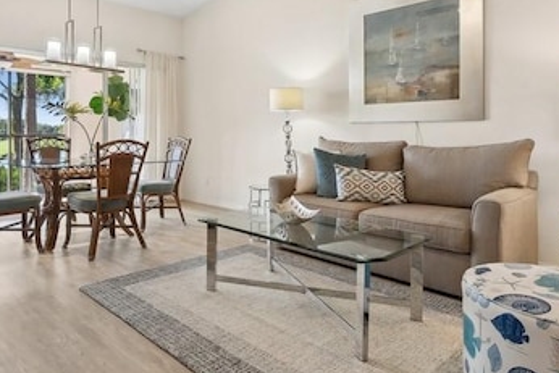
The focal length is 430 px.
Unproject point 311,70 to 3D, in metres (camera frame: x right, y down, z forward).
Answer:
(0.33, -1.30, 4.62)

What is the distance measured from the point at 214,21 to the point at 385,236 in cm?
425

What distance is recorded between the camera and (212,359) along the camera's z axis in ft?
6.59

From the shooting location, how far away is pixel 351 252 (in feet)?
7.03

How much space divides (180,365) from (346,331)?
85 centimetres

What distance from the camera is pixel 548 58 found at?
3217 mm

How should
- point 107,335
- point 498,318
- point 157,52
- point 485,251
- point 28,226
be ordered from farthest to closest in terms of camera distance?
point 157,52 → point 28,226 → point 485,251 → point 107,335 → point 498,318

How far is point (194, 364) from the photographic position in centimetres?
197

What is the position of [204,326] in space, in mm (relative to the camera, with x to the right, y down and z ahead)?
(-404, 717, 2307)

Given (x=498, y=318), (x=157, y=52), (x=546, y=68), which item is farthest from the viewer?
(x=157, y=52)

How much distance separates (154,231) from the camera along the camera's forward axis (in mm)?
4323

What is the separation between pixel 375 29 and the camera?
4000 millimetres

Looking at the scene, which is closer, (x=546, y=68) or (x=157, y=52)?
(x=546, y=68)

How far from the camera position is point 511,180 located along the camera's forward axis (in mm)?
3125

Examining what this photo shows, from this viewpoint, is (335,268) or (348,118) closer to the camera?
(335,268)

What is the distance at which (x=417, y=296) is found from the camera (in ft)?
8.00

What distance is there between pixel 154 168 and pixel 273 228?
3.79 m

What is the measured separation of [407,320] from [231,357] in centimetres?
101

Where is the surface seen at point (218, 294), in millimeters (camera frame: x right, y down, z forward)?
(-391, 657, 2741)

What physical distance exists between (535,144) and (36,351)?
138 inches

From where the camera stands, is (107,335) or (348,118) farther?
(348,118)

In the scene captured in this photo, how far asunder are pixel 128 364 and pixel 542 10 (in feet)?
11.7

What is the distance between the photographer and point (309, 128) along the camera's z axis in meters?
4.71
